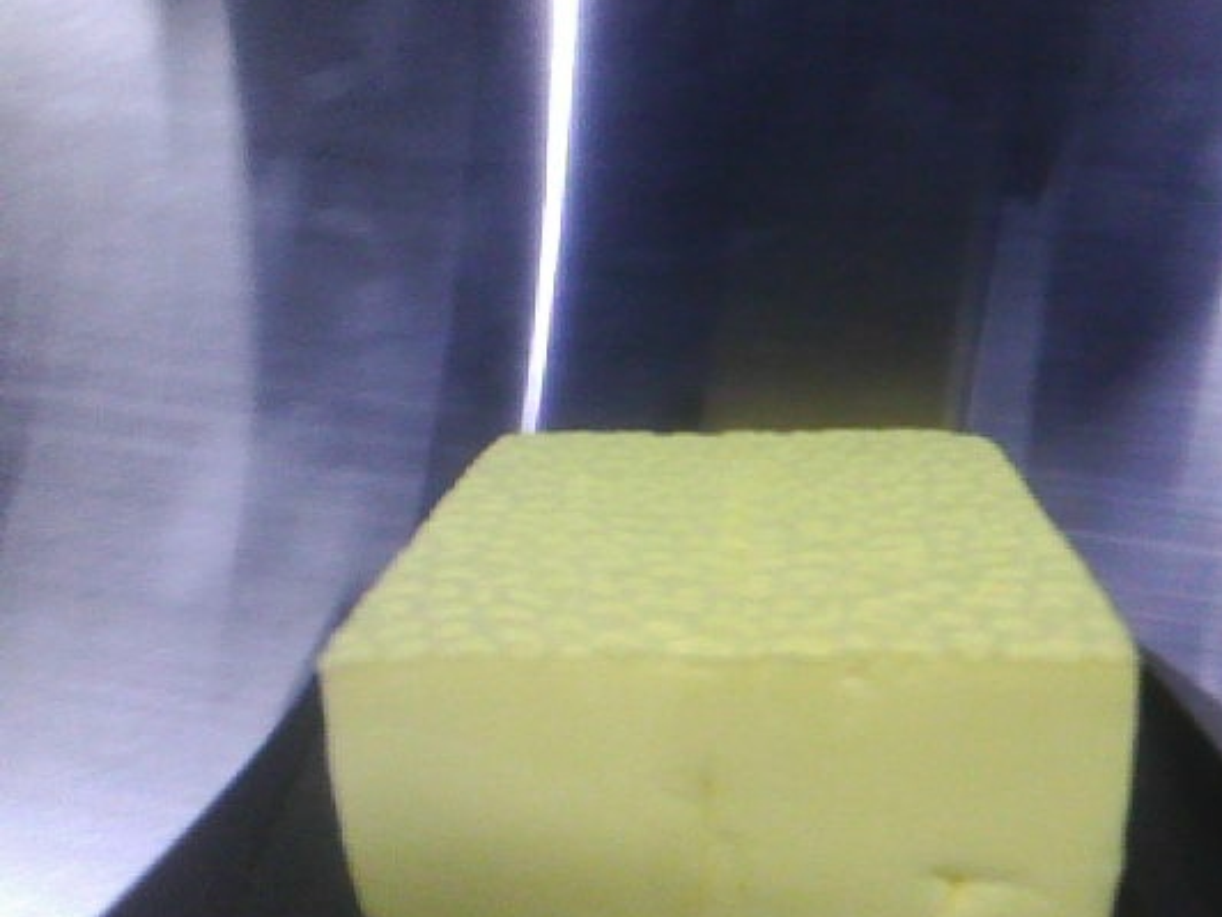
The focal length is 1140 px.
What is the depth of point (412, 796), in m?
0.077
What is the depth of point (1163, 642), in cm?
19.3
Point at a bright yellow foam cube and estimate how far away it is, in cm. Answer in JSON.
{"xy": [731, 688], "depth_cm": 7.3}
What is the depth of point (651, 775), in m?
0.074
